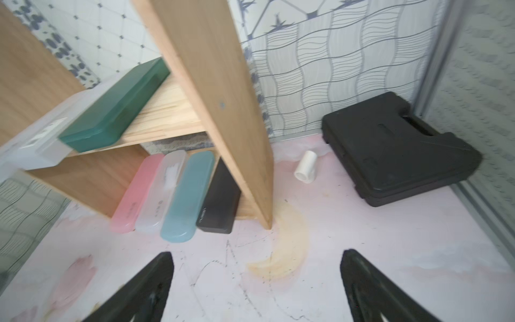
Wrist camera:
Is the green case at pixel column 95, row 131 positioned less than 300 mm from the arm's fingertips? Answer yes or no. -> yes
